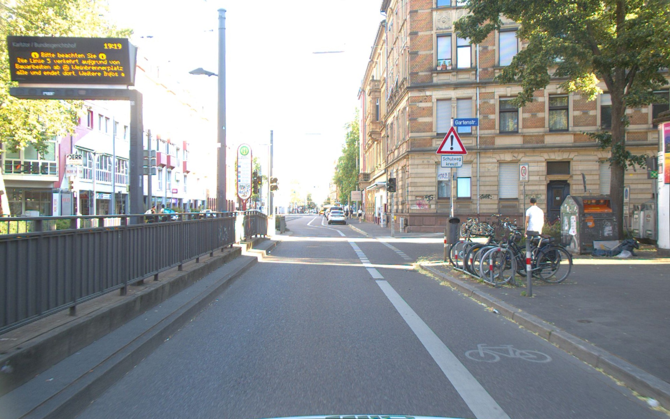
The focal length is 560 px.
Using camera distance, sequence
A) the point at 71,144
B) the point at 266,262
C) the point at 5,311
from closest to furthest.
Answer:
1. the point at 5,311
2. the point at 266,262
3. the point at 71,144

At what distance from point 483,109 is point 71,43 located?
28.5 metres

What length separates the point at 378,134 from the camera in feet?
168

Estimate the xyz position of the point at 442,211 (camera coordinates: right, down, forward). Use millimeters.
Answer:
(6128, 327, 33966)

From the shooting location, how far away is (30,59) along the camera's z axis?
7774 millimetres

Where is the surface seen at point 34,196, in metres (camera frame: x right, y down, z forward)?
(-23.80, -0.72, 43.78)

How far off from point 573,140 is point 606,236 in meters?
15.9

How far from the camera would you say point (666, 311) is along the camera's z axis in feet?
25.2

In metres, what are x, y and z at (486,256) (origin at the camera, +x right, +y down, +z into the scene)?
(2.82, 0.92, 10.92)

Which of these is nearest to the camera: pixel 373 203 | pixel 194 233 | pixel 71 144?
pixel 194 233

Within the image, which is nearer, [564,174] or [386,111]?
[564,174]

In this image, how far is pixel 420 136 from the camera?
1346 inches

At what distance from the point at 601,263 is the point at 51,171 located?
38070mm

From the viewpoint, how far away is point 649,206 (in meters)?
20.4

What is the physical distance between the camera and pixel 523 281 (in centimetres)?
1081

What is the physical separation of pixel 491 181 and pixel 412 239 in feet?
26.4

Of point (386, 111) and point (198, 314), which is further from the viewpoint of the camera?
point (386, 111)

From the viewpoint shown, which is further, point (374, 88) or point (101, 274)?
point (374, 88)

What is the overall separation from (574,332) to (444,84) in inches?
1133

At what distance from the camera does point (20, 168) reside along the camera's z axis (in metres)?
38.8

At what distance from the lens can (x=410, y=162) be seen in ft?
113

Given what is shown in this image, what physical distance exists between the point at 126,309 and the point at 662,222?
1594cm

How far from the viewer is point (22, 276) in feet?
14.9
